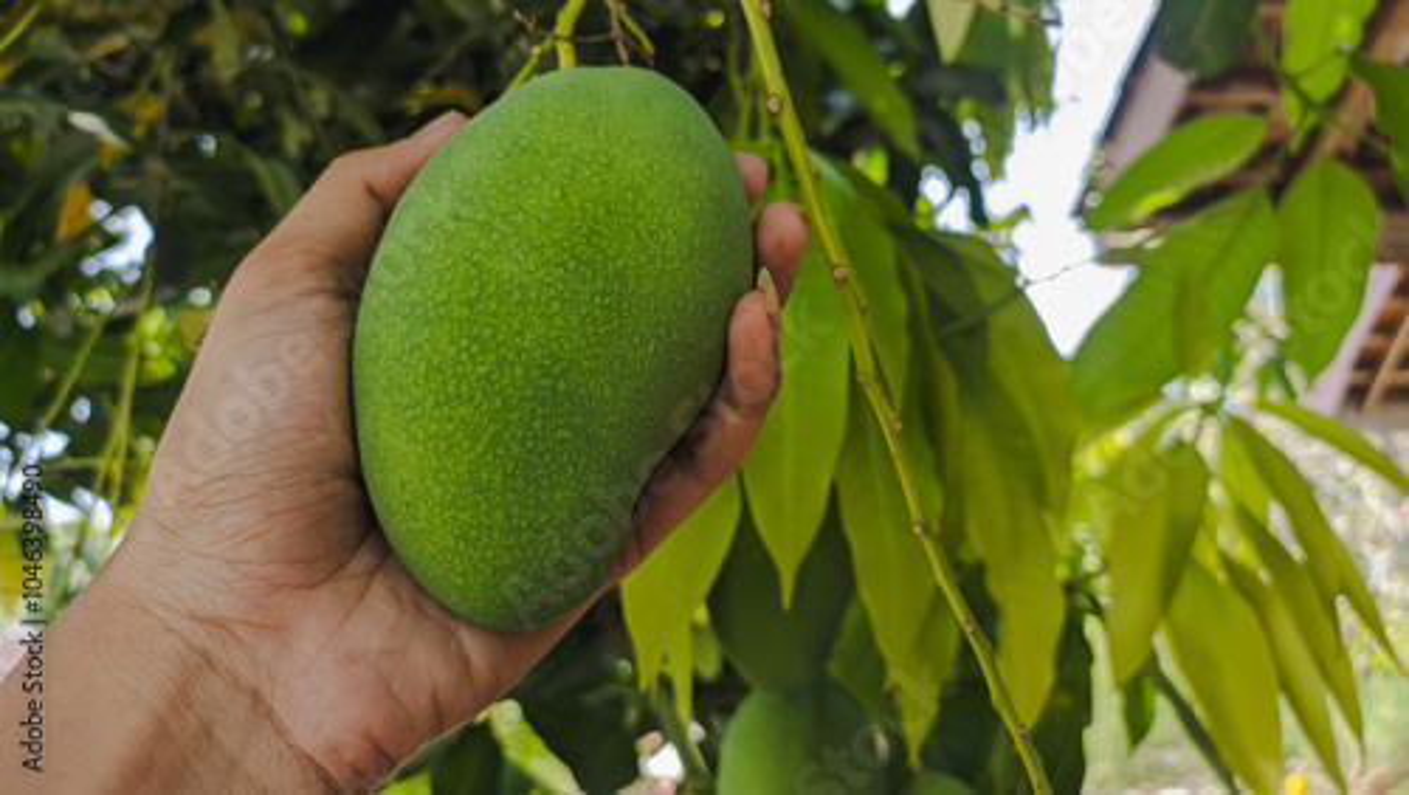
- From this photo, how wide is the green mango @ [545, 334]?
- Around 8.4 centimeters
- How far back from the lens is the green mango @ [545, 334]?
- Around 41.6 centimeters
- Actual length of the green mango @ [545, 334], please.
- Around 13.4 centimeters
